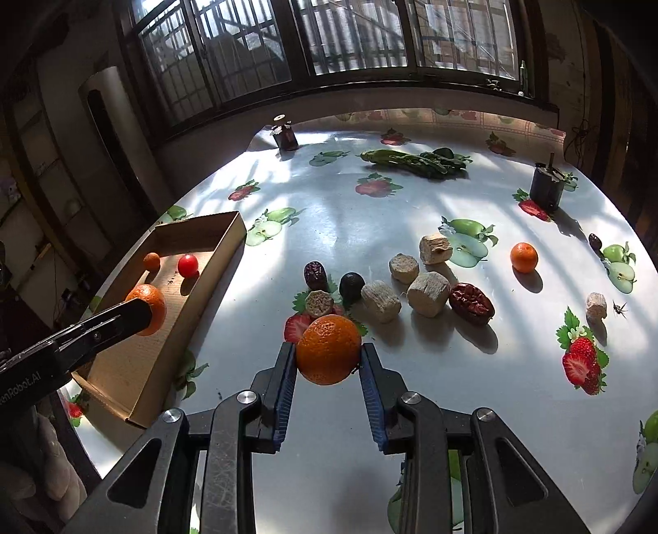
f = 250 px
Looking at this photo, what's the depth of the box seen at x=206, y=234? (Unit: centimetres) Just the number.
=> 37
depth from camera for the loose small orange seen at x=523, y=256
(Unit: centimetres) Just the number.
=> 20
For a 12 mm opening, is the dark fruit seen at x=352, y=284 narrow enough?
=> No
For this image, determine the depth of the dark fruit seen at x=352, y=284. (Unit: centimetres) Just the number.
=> 22
